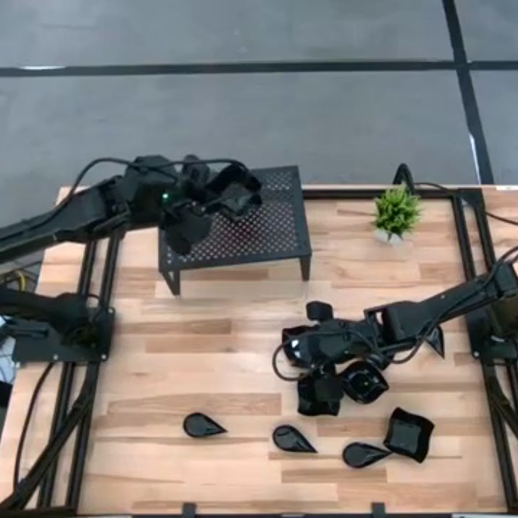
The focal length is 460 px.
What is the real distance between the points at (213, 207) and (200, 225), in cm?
12.0
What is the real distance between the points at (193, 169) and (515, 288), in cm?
53.3
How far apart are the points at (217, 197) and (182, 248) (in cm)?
11.5
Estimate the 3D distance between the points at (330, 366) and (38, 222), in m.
0.552
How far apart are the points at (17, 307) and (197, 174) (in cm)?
38.8
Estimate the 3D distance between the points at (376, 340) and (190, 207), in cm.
37.6
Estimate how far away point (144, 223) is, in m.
0.748
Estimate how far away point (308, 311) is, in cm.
89.5
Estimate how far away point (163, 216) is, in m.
0.765
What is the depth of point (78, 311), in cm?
90.0
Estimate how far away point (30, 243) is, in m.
0.674
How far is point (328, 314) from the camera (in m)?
0.907
